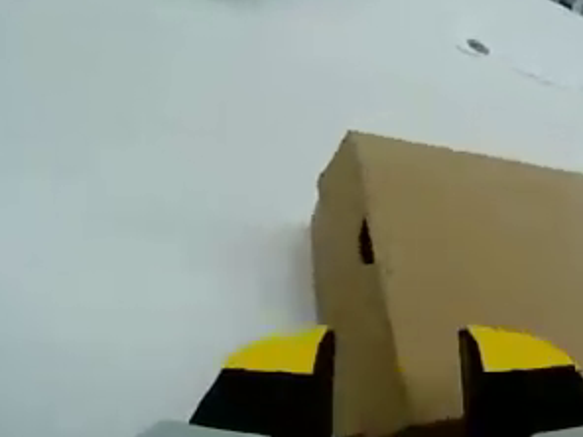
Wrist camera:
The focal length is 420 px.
For this image, determine the depth of pixel x=247, y=313. Round it.
=> roughly 25 cm
Say the depth of pixel x=560, y=89. Round it.
=> roughly 54 cm
Find the distance between pixel x=156, y=209 and the camera. Round it.
=> roughly 27 cm
Estimate how far pixel x=381, y=170 lies from pixel x=123, y=420 in the physical scene. Round it.
=> roughly 20 cm
